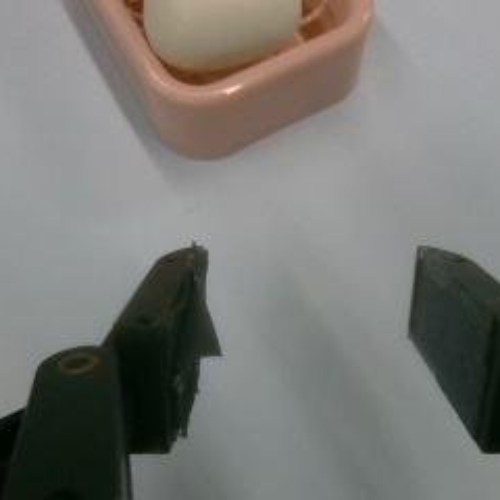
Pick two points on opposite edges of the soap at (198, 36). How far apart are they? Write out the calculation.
True size ≈ 4.7 cm
Edge pixels: (146, 36), (294, 36)
Size in the image = 294 − 146 = 148 px
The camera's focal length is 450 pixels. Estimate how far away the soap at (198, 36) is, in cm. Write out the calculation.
Distance from the camera = focal length × true size ÷ size in the image = 450 × 4.7 ÷ 148 = 14.3 cm
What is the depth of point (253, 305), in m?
0.16
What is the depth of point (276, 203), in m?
0.17
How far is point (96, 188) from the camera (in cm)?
16.5
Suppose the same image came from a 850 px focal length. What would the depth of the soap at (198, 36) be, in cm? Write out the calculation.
Distance from the camera = focal length × true size ÷ size in the image = 850 × 4.7 ÷ 148 = 27.0 cm
